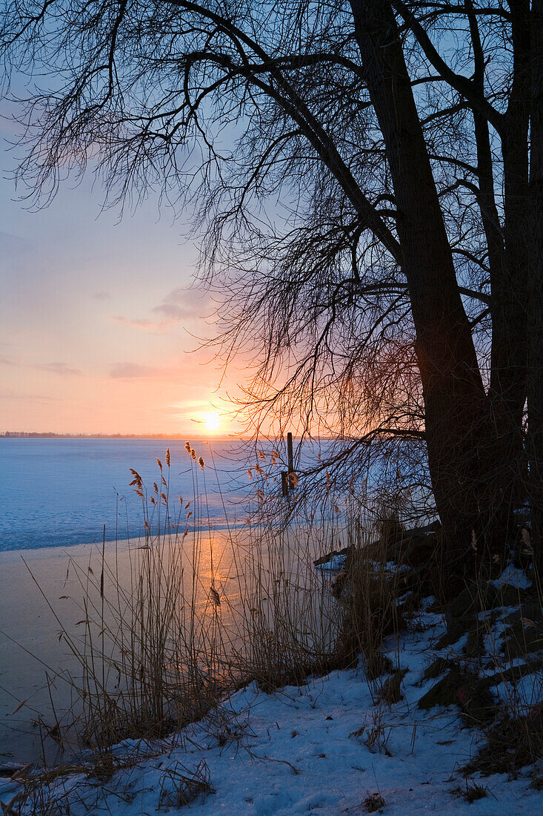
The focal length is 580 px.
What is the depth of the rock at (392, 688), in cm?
305.1
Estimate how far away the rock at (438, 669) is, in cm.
310.7
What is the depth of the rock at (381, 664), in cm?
340.0
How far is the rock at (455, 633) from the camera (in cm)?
351.9
